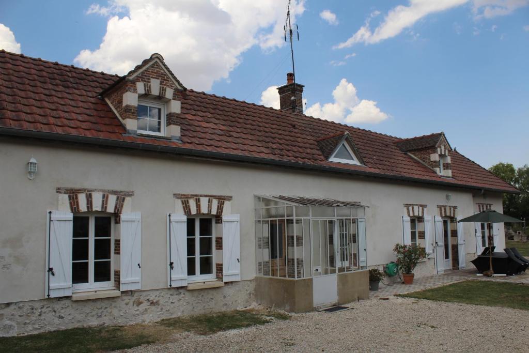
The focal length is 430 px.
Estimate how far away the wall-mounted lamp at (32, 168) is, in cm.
712.9
